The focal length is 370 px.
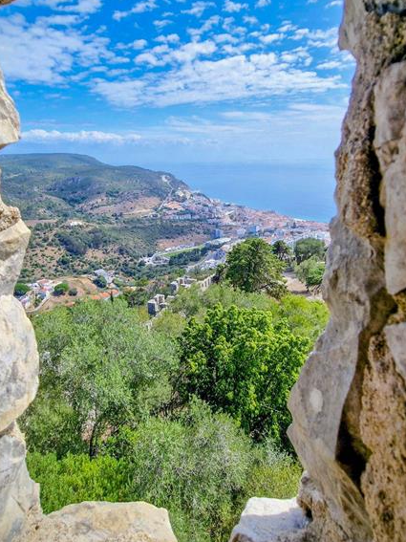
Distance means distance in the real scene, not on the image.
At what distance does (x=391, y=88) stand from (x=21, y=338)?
4.22m

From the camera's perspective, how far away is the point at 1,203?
388 cm

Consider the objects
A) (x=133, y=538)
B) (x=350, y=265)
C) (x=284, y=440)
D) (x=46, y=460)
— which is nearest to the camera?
(x=350, y=265)

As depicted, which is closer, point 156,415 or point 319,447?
point 319,447

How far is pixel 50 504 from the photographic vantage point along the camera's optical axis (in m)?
8.19

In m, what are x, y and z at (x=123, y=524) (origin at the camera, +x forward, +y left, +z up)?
(5.27, 1.06, -3.35)

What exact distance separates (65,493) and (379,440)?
7.91m

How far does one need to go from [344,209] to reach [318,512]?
11.6 feet

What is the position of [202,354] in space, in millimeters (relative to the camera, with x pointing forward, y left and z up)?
(15512, 38, -3331)

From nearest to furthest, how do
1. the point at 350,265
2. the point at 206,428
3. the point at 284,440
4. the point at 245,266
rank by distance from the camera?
1. the point at 350,265
2. the point at 206,428
3. the point at 284,440
4. the point at 245,266

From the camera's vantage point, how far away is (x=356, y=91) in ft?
9.23

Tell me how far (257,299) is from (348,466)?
20.5 meters

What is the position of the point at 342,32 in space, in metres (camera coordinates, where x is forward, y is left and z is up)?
(3.06, -1.23, 2.11)

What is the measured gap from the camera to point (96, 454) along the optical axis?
1280cm

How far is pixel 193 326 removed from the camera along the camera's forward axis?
16.5 metres

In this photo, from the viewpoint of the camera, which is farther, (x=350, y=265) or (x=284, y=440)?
(x=284, y=440)

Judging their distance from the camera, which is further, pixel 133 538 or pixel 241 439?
pixel 241 439

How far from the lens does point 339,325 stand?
3.39m

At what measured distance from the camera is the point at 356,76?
283 centimetres

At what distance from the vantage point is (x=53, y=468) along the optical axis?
30.6ft

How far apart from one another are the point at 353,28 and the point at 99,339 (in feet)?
43.0

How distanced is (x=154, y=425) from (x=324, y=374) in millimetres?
8711

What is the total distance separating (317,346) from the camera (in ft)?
12.1
